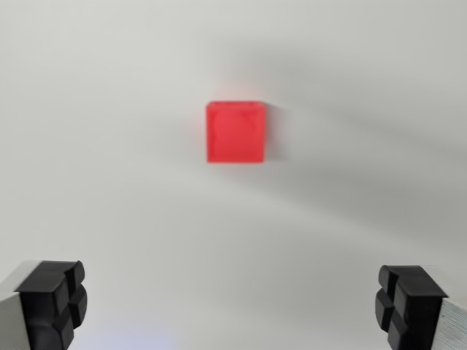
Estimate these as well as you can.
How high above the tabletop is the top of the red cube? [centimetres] Approx. 5.6 centimetres
